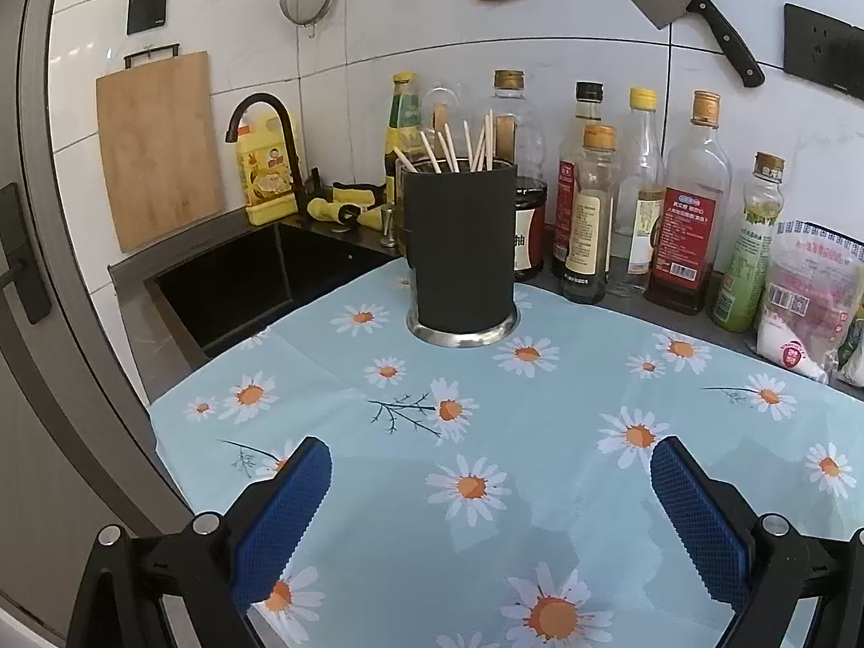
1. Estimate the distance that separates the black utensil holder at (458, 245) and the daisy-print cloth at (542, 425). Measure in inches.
6.4 inches
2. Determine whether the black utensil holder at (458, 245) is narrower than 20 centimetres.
Yes
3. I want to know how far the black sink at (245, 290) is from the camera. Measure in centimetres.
72.9 centimetres
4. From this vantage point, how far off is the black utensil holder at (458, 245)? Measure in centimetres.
33.3 centimetres
